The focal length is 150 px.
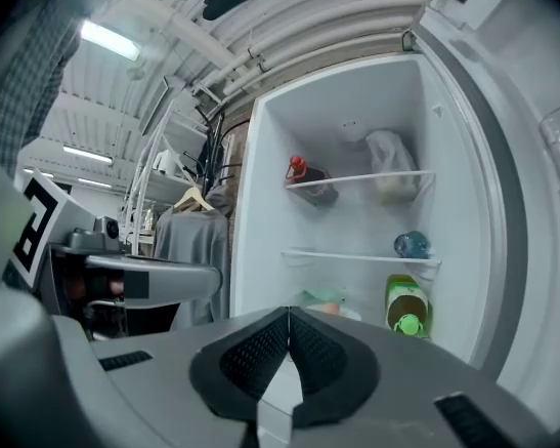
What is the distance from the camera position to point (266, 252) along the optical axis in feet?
1.32

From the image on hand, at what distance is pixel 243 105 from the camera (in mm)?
1553

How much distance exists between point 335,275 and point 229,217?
1.725ft

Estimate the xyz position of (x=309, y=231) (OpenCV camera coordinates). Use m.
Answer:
(0.120, 0.029, 0.619)

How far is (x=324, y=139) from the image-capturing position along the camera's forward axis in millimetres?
519

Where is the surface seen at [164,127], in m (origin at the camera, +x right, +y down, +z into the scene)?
(-0.784, -0.659, 0.831)

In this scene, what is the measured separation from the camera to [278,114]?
0.43 m

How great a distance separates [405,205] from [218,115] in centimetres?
223.7

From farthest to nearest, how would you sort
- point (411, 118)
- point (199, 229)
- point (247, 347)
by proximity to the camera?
point (199, 229)
point (411, 118)
point (247, 347)

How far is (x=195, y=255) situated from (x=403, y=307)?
2.276 ft

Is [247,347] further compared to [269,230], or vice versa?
[269,230]

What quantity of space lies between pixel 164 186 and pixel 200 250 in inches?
34.34

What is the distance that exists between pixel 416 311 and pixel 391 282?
0.529 feet

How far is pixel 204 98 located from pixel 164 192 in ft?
4.25

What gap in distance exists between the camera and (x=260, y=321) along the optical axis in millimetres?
82

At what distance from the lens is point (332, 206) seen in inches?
26.12

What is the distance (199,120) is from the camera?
5.769ft

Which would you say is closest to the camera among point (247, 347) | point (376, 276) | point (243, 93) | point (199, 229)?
point (247, 347)

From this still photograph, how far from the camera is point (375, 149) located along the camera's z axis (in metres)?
0.43

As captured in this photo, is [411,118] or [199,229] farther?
[199,229]

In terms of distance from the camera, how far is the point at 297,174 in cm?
41.6

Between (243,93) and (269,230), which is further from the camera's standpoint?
(243,93)

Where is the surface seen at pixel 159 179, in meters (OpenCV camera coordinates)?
(-0.866, -0.324, 0.948)
